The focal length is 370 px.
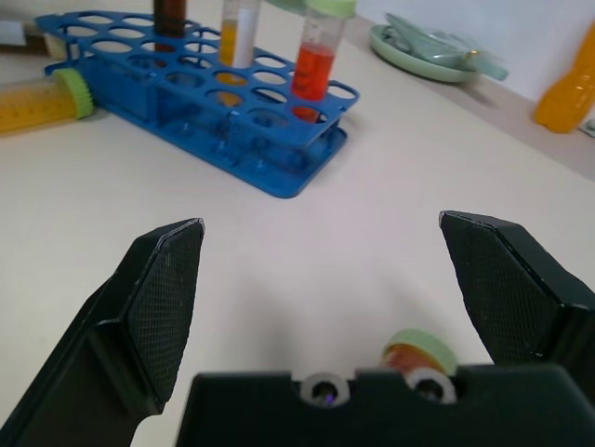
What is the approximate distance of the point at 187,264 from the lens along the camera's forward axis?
9.0cm

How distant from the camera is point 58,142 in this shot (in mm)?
249

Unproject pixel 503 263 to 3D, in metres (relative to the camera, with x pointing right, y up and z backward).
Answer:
(0.042, -0.008, -0.073)

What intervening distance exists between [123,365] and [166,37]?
0.31 metres

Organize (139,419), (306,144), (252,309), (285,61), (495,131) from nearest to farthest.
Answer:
(139,419)
(252,309)
(306,144)
(285,61)
(495,131)

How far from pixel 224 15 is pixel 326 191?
0.15 m

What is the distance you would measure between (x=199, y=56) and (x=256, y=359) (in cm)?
24.2

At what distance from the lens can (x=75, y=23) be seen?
0.29 m

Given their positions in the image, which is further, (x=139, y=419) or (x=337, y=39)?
(x=337, y=39)

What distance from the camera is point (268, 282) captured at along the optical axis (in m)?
0.20

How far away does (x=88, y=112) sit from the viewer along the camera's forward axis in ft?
0.88

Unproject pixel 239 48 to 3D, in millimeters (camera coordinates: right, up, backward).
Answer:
(-43, 134, -283)

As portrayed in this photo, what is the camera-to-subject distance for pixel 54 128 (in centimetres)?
25.8

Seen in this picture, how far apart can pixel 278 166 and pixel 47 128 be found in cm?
16.6

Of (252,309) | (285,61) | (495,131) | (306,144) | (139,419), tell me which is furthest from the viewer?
(495,131)

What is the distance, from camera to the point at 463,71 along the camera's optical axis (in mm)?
541

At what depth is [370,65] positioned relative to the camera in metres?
0.55

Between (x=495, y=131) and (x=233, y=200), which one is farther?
(x=495, y=131)

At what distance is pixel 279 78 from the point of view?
0.34 meters

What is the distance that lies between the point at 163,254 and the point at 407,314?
169mm

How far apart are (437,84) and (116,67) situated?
46.7 centimetres

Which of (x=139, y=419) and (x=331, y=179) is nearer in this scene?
(x=139, y=419)

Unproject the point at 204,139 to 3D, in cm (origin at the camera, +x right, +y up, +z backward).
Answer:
(-6.8, 6.2, -27.6)
